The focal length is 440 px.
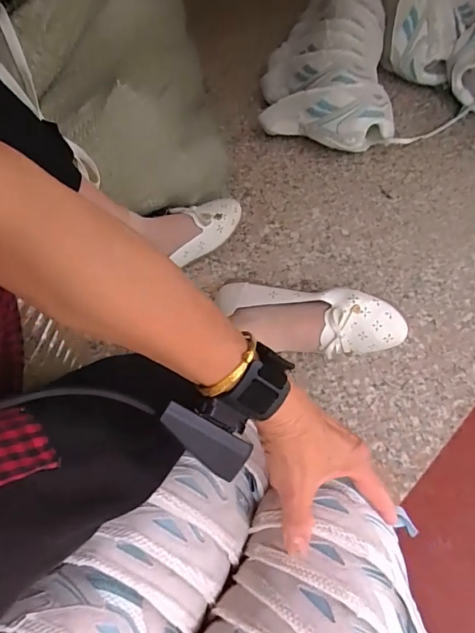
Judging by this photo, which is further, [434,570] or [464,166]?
[464,166]

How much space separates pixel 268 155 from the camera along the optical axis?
804mm

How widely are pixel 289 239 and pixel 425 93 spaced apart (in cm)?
52.1

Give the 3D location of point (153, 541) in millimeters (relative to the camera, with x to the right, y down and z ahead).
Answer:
(-65, 174, 348)

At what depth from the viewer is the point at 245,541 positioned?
399mm

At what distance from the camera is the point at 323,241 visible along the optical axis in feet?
2.293

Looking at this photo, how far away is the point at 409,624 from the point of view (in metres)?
0.351

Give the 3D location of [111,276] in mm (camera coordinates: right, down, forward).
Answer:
(-64, -20, 224)

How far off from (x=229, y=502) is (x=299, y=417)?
0.130 metres

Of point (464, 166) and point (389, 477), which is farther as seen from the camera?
point (464, 166)

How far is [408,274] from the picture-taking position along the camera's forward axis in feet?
2.187

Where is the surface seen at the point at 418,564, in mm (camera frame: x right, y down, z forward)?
(188, 257, 469)

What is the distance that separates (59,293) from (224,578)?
0.284 metres

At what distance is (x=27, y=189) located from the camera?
0.204 meters

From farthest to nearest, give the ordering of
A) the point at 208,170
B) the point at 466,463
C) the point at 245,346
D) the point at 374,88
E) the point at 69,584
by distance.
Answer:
the point at 374,88 → the point at 208,170 → the point at 466,463 → the point at 69,584 → the point at 245,346

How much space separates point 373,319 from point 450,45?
70.7cm

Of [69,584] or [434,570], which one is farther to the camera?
[434,570]

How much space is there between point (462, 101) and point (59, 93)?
759mm

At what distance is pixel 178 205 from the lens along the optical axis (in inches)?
24.63

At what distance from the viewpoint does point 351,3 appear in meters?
0.858

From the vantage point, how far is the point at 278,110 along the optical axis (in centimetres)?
76.7

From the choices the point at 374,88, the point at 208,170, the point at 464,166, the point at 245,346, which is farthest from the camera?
the point at 464,166

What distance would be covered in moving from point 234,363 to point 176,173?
373mm
